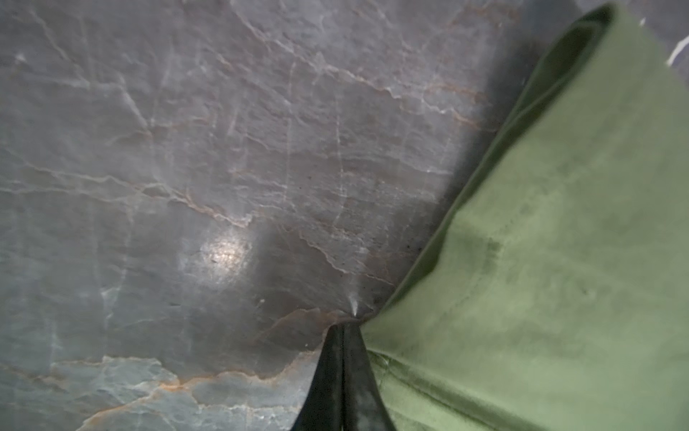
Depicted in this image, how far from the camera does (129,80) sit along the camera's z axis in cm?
7.4

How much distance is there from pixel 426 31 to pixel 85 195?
12.4cm

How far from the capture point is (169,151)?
0.259 ft

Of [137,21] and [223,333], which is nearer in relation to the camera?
[137,21]

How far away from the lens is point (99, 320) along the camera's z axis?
0.085 m

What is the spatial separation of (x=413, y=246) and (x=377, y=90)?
5.6 cm

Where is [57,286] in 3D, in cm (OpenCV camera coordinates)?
(-9.7, 2.5, 8.2)

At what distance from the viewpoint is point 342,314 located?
97mm

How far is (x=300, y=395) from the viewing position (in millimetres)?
101

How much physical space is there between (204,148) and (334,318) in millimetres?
76

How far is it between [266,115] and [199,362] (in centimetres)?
9.0

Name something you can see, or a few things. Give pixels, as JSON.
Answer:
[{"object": "cloth", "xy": [540, 242]}]

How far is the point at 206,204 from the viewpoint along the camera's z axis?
8.3 centimetres

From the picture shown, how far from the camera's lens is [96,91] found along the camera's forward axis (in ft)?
0.241

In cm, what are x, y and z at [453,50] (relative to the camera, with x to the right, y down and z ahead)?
(3.9, -5.2, 8.5)

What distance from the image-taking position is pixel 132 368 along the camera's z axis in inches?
3.53
